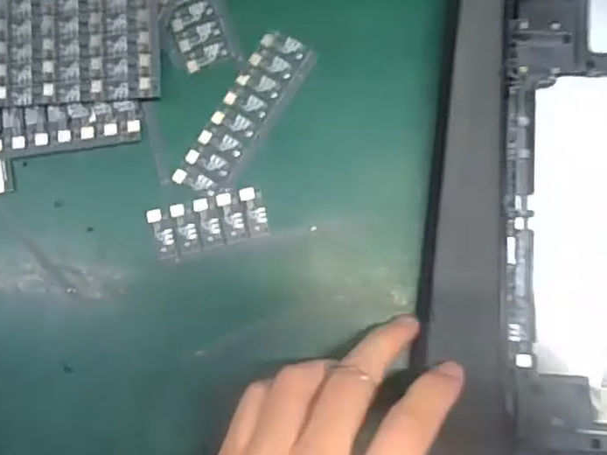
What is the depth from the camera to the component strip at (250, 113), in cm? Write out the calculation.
Opposite edges: (295, 38), (192, 191)
Real size across the view ~ 9.6 cm
Size in the image = sqrt((295 - 192)**2 + (191 - 38)**2) = 184 px
Focal length ~ 630 px
Distance = focal length * real size / size in the image = 630 * 9.6 / 184 = 32.9 cm
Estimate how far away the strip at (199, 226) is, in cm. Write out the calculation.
Opposite edges: (152, 235), (265, 205)
Real size across the view ~ 6.0 cm
Size in the image = sqrt((265 - 152)**2 + (235 - 205)**2) = 117 px
Distance = focal length * real size / size in the image = 630 * 6.0 / 117 = 32.3 cm
